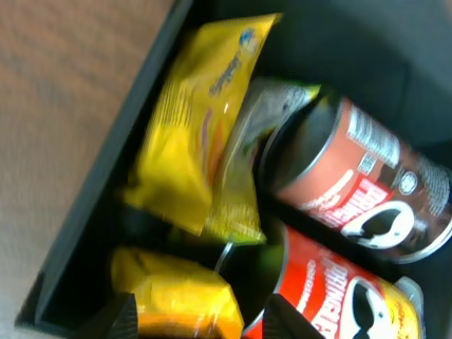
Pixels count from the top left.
Q1. If I add a logo on one half, which half makes it overlap the container at (339, 168), left or right?
A1. right

Q2. When the container at (339, 168) is dragged toward the photo's centre, which side of it trails, left or right?
A2. right

